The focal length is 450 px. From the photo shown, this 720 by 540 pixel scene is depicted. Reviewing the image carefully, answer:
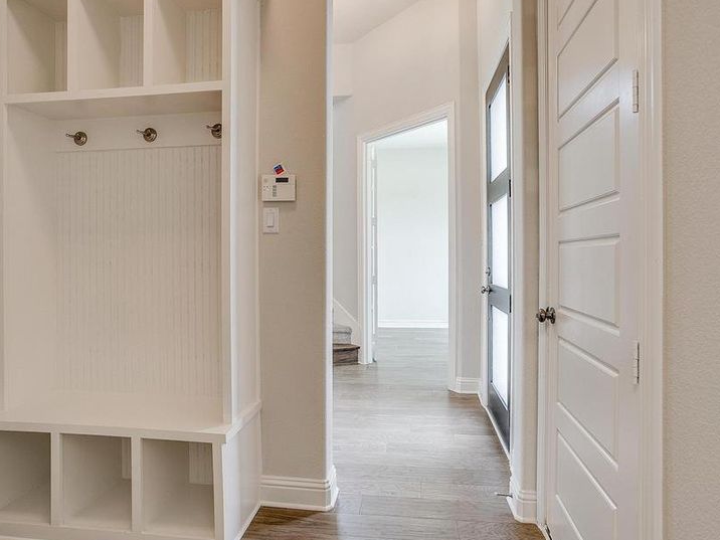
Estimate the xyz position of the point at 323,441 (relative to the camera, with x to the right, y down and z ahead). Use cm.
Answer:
(-16, 73, 194)

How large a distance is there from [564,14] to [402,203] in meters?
5.55

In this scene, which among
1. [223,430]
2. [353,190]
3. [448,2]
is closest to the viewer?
[223,430]

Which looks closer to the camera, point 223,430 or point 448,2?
point 223,430

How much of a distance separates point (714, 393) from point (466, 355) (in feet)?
8.95

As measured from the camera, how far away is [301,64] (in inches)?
75.0

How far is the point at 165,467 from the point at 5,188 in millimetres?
1282

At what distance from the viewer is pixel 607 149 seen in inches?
47.8

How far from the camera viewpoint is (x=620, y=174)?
1.13 metres

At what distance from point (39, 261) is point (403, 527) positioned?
190cm

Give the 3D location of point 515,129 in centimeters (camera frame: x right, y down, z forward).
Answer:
(64, -58, 187)

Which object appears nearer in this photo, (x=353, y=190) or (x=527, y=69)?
(x=527, y=69)

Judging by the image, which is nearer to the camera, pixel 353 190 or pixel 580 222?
pixel 580 222

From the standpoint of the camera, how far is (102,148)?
1997mm

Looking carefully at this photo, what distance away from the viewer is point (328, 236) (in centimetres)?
196

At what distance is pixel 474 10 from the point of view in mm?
3454

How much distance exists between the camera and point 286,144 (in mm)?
1928

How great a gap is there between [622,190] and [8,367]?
2269 millimetres

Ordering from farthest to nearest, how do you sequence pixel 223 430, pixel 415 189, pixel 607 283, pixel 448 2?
1. pixel 415 189
2. pixel 448 2
3. pixel 223 430
4. pixel 607 283

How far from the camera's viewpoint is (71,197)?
203cm

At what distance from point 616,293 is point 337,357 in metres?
3.48

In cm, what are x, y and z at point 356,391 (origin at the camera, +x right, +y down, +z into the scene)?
(-3, 96, 359)

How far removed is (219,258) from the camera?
1.97m
